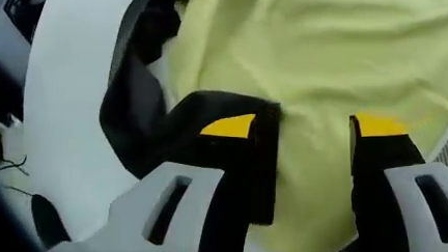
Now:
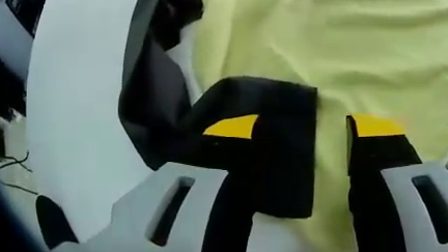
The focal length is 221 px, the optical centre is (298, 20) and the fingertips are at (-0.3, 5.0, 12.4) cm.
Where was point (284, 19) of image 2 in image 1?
[256, 34]
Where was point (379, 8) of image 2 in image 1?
[353, 22]
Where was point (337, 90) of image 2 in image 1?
[305, 105]
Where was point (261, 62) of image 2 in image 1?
[232, 77]
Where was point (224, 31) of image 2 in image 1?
[198, 47]
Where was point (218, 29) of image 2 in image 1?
[192, 45]
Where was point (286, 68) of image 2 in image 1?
[255, 83]
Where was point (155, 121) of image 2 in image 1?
[134, 131]
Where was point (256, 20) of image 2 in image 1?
[230, 35]
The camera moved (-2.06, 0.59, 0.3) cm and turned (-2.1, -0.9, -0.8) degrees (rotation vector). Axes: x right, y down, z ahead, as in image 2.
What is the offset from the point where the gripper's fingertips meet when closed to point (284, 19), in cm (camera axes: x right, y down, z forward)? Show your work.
In image 1: (256, 34)
Lens distortion: small
Corrected for the turn = (256, 34) rotated by (2.1, 0.9, 0.8) degrees = (260, 25)
Disparity in x = 260 - 284 = -24 px
Pixels from centre = 260 - 298 = -38 px
Depth = (focal length × move right - pixels from centre × move ahead) / disparity = (221 × (-2.06) - (-38) × 0.3) / (-24) = (-455.26 - (-11.4)) / (-24) = -443.86 / (-24) = 18.5 cm
Right of the camera = (x - centre x) × depth / focal length = (284 - 298) × 18.5 / 221 = -1.2 cm
Down from the camera = (y - centre y) × depth / focal length = (19 - 20) × 18.5 / 221 = -0.1 cm
From the fingertips = (right, down, depth) - fingertips = (-1.2, -0.1, 18.5) - (-0.3, 5.0, 12.4) = (-0.9, -5.1, 6.1) cm
Between the fingers? no
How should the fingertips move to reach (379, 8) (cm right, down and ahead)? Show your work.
In image 1: (353, 22)
Lens distortion: too large to triangulate
Depth by eye ≈ 19.2 cm
Right of the camera ≈ 7.4 cm
Down from the camera ≈ -1.1 cm
From the fingertips = (right, down, depth) - fingertips = (7.4, -1.1, 19.2) - (-0.3, 5.0, 12.4) = (7.7, -6.1, 6.8) cm
Between the fingers? no
